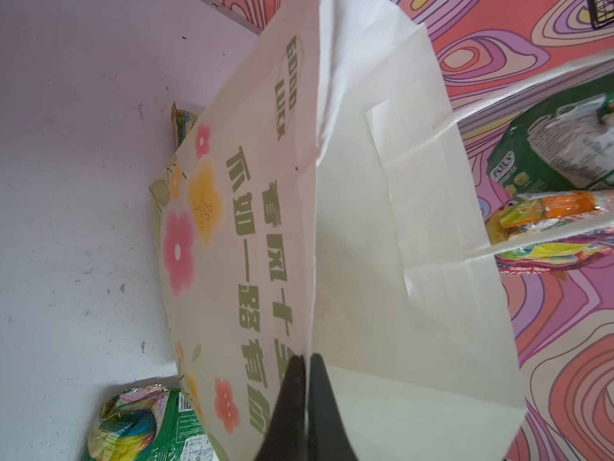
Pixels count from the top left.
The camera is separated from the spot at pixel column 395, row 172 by 19.5 centimetres.
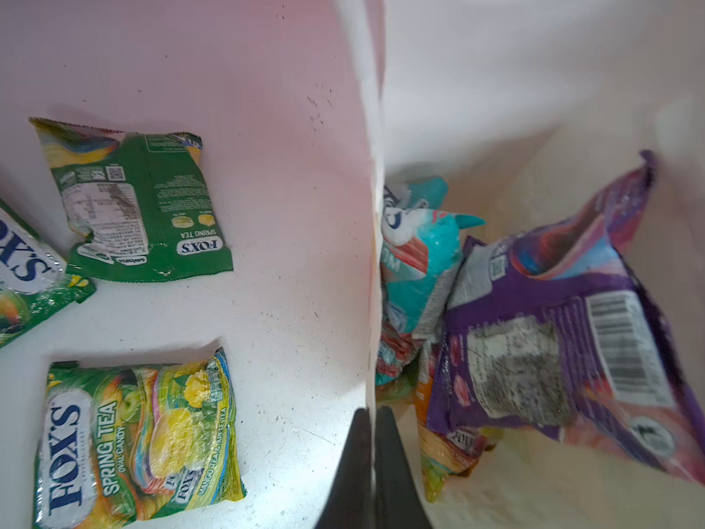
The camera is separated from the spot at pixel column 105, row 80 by 32.7 centimetres.
